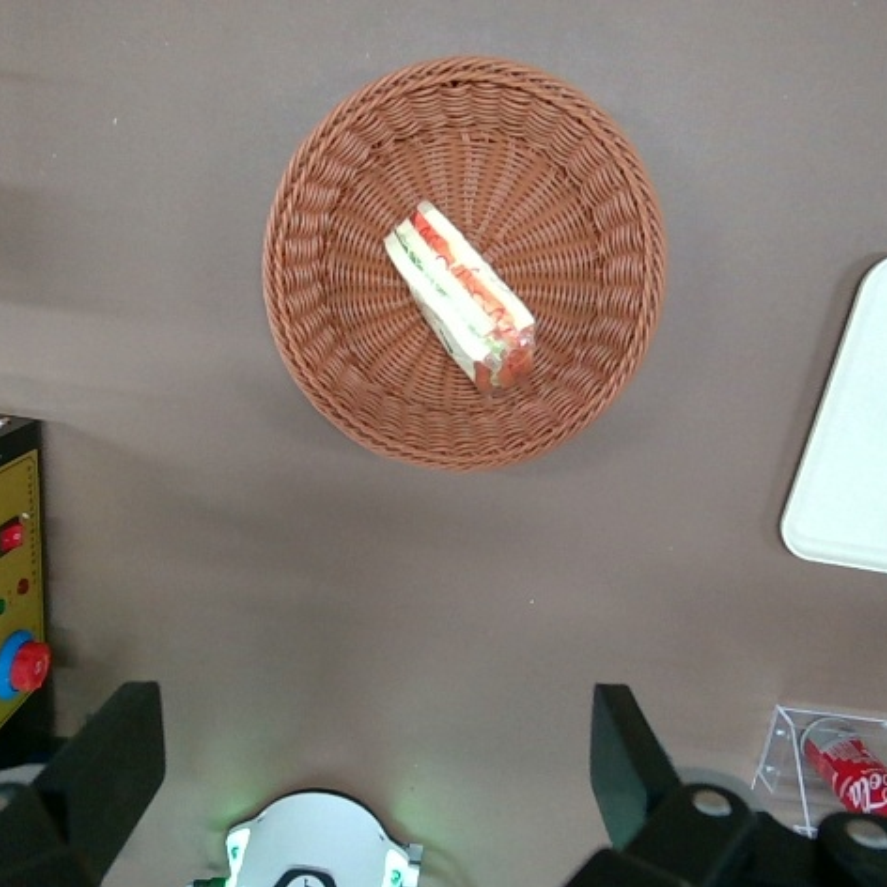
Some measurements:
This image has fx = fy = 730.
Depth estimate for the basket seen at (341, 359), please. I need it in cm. It's roughly 58.4cm from the lens.
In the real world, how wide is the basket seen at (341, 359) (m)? Best guess: 0.291m.
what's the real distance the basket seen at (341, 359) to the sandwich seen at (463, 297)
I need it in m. Around 0.138m.
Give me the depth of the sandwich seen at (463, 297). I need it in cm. Maybe 48.7cm.
